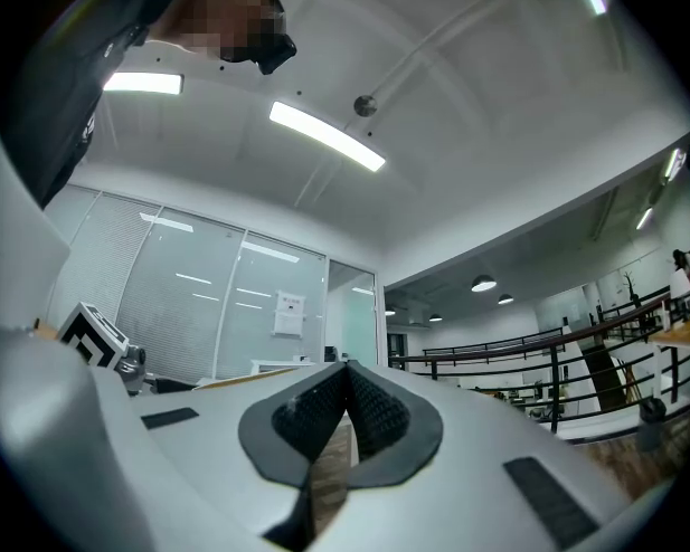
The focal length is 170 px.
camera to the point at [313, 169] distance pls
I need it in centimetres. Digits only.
220.3
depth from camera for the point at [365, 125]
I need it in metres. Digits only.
1.729
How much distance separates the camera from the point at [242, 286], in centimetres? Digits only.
160.7
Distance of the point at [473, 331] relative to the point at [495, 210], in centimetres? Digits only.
457.0
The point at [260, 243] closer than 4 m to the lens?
Yes.
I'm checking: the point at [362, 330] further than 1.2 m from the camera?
Yes.
